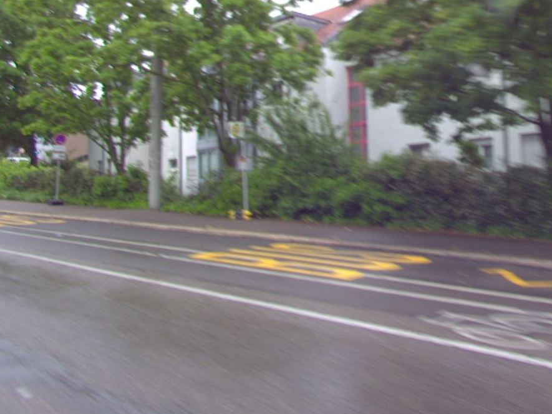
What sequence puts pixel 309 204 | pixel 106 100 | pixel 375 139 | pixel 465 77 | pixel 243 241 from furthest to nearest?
pixel 106 100 → pixel 375 139 → pixel 309 204 → pixel 243 241 → pixel 465 77

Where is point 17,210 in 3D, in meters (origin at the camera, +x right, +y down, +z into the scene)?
(-8.93, 0.04, 24.18)

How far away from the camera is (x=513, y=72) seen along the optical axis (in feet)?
28.8

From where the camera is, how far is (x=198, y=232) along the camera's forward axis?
14.8 m

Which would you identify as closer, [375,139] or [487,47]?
[487,47]

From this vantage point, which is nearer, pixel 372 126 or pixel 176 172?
pixel 372 126

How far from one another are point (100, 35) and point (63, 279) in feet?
29.8

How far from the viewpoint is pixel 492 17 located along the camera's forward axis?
28.7ft

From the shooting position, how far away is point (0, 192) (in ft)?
103

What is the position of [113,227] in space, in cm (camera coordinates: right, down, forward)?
(-403, 47, 1708)

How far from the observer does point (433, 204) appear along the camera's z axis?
501 inches

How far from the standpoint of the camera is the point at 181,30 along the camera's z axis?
16.6 meters

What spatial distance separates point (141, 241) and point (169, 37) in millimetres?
8893

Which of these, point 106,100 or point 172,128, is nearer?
point 106,100

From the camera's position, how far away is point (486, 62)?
863 centimetres

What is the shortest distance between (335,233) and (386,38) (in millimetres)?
4202

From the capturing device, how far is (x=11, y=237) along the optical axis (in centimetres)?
1488

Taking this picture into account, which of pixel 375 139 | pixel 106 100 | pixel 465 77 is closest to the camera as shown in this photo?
pixel 465 77

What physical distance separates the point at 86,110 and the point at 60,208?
5.56 m

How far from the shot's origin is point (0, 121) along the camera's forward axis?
36.6m

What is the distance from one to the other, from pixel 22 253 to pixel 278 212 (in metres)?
6.32

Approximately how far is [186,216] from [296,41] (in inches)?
299

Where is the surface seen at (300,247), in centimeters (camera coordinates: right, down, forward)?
(49, 72, 1167)
